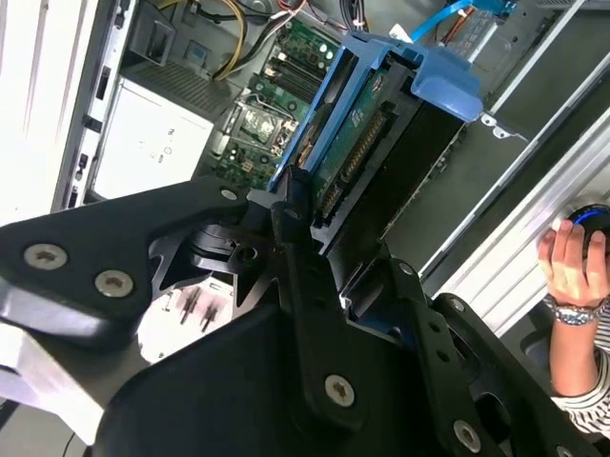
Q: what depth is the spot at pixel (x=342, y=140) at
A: 13.7 centimetres
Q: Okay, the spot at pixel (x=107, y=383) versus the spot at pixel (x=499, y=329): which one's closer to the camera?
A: The spot at pixel (x=107, y=383)
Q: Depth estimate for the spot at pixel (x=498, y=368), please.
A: 9.8 centimetres
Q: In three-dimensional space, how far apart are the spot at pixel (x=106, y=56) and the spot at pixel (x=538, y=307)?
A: 79.7 centimetres
